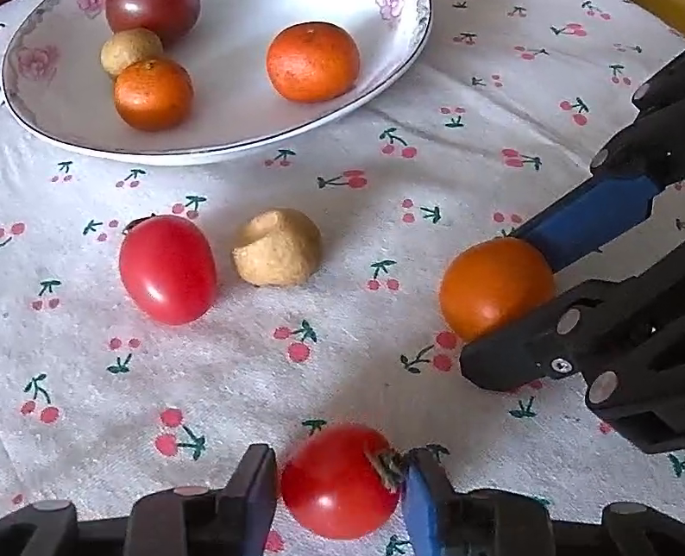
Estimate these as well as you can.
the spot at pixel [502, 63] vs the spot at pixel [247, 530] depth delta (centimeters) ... 17.4
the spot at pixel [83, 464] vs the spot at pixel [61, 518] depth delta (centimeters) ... 8.2
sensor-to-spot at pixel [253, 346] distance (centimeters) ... 19.5
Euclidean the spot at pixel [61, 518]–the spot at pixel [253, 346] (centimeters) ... 11.1
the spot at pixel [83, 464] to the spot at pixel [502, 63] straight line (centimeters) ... 23.8
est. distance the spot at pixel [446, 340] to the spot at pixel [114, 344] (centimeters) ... 10.4
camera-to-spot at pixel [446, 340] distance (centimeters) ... 19.5
